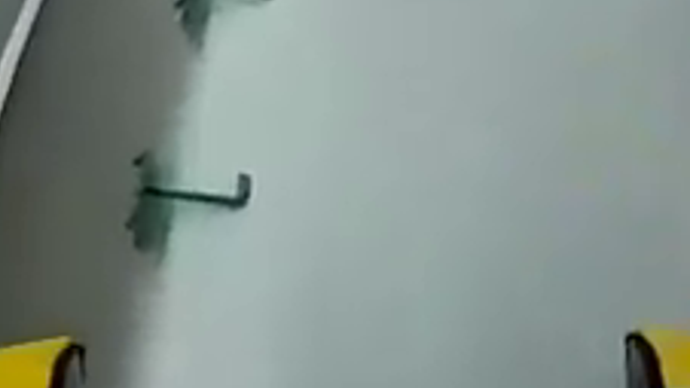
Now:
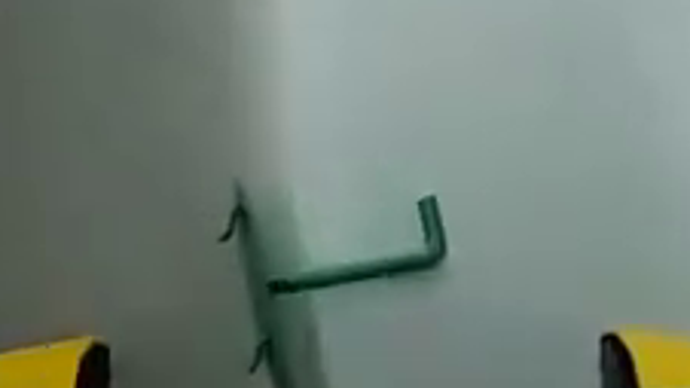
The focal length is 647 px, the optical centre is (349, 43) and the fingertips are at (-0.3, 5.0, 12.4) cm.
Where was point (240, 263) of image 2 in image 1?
[139, 177]
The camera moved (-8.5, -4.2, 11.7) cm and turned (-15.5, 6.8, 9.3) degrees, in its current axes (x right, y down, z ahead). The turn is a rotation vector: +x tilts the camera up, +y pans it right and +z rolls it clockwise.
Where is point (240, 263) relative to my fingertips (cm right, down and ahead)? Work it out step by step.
Match in image 1: (139, 177)
Lens distortion: small
Corrected for the turn = (139, 177) rotated by (15.5, -6.8, -9.3) degrees = (68, 42)
Shift in y = 42 − 263 = -221 px
Pixels from centre = 42 − 43 = -1 px
Depth = (focal length × move down − pixels from centre × move ahead) ÷ shift = (647 × (-4.2) − (-1) × 11.7) ÷ (-221) = (-2717.4 − (-11.7)) ÷ (-221) = -2705.7 ÷ (-221) = 12.2 cm
Right of the camera ≈ -2.2 cm
Down from the camera ≈ 4.4 cm
From the fingertips = (right, down, depth) − fingertips = (-2.2, 4.4, 12.2) − (-0.3, 5.0, 12.4) = (-1.9, -0.6, -0.2) cm
Between the fingers? yes
